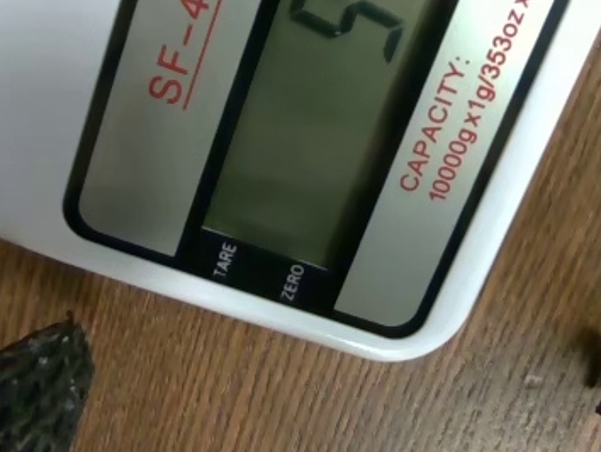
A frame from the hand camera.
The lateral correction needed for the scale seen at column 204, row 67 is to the left.
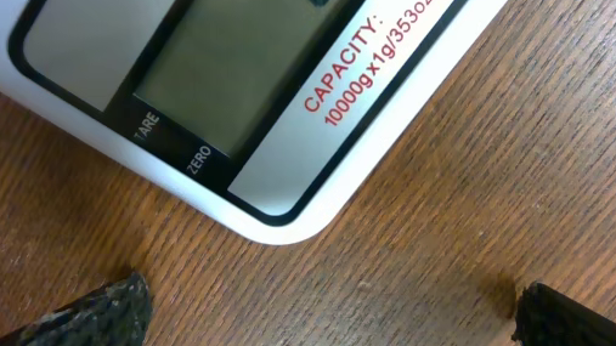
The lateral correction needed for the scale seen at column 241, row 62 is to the left.
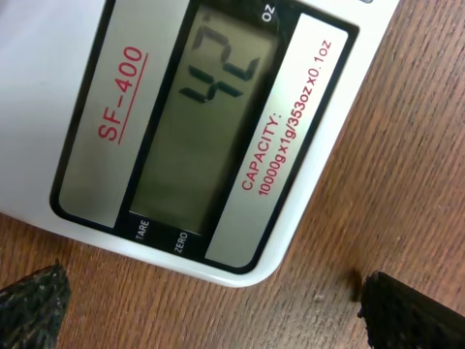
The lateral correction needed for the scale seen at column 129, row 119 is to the left.
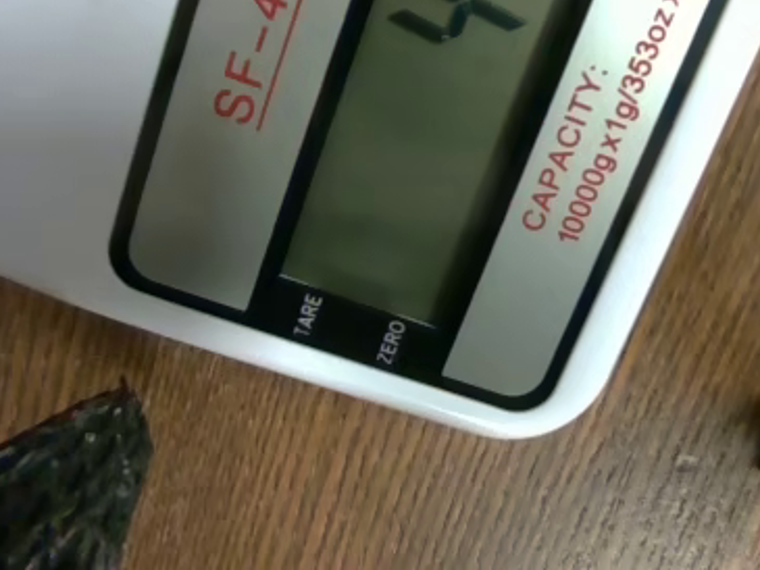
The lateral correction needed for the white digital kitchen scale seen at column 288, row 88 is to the left.
